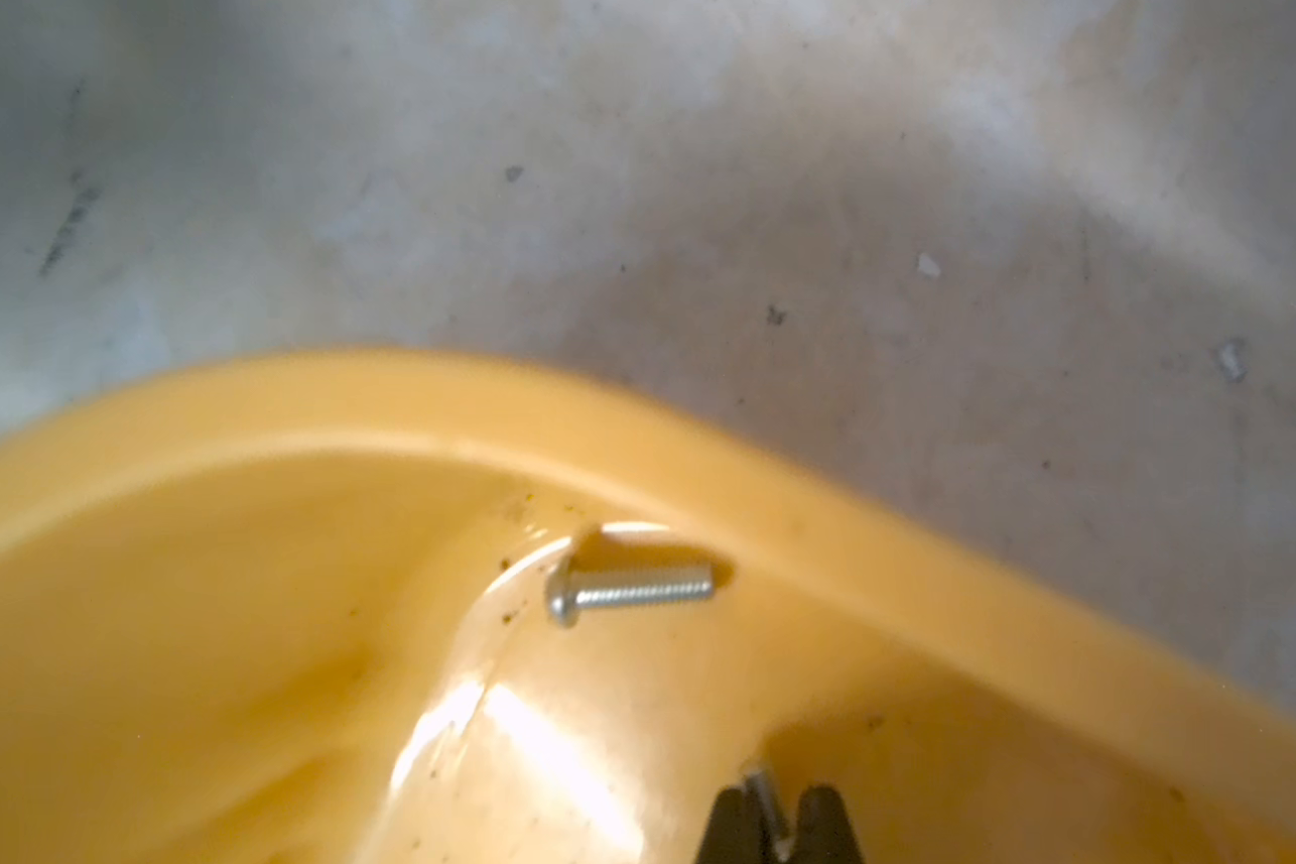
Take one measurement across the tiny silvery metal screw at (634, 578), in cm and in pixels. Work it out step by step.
Real size ≈ 2.3 cm
Endpoints: (545, 596), (705, 564)
Apparent size = √((705 − 545)² + (596 − 564)²) = 163 px
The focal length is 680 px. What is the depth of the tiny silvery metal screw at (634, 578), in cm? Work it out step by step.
Depth = focal length × real size ÷ apparent size = 680 × 2.3 ÷ 163 = 9.6 cm
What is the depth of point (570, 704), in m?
0.102
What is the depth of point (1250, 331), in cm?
9.9
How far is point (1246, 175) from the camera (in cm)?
9.9
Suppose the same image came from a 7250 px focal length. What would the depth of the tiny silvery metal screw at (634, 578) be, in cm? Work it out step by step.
Depth = focal length × real size ÷ apparent size = 7250 × 2.3 ÷ 163 = 102.3 cm
